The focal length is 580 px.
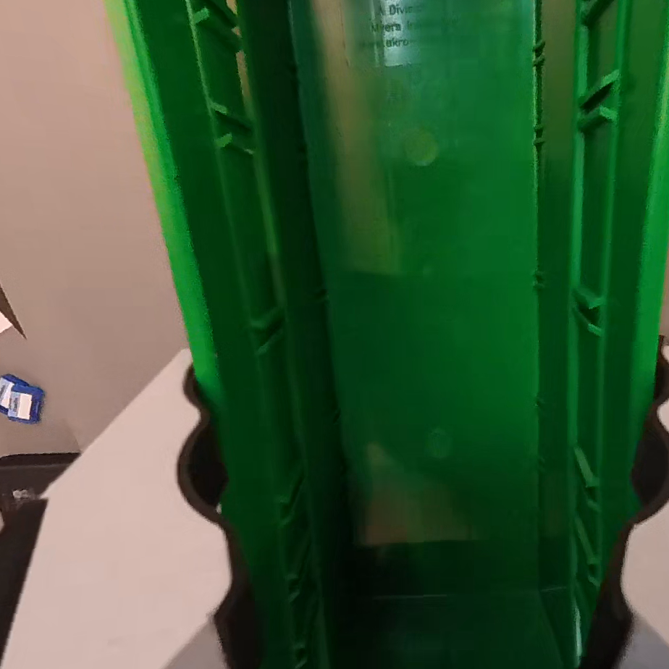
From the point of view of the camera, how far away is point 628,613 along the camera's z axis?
0.061 m

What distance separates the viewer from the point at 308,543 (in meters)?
0.167

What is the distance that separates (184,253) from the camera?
119mm

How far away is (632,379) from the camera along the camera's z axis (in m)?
0.110

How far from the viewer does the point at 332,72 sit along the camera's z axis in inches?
7.35

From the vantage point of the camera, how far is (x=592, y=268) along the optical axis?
0.134 meters

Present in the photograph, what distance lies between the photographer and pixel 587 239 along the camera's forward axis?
0.138 m
